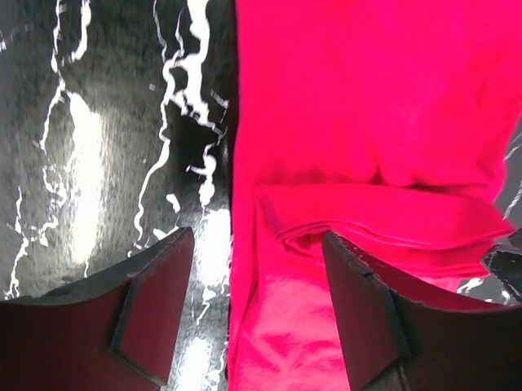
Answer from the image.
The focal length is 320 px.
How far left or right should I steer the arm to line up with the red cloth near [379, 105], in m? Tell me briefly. Taken left-right from the claw, the red cloth near [379, 105] is located 0.068 metres right.
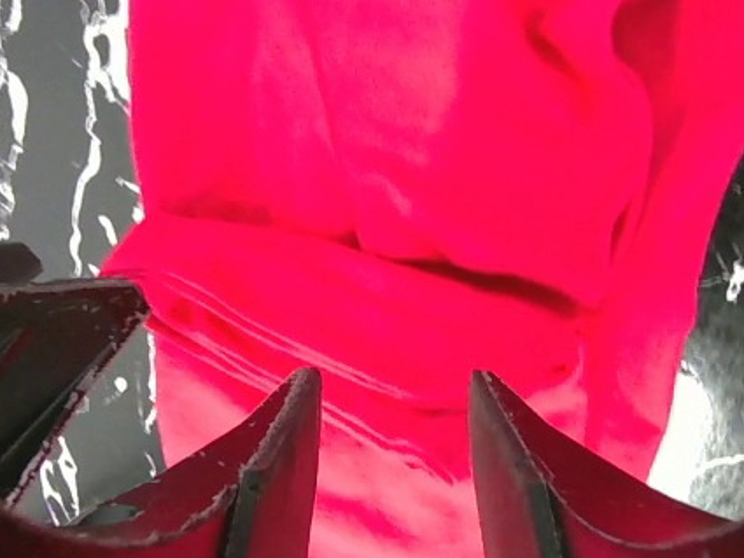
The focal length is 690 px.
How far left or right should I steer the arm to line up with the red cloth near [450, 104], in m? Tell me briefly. Taken left-right from the claw, the red cloth near [450, 104] is located 0.015 metres right.
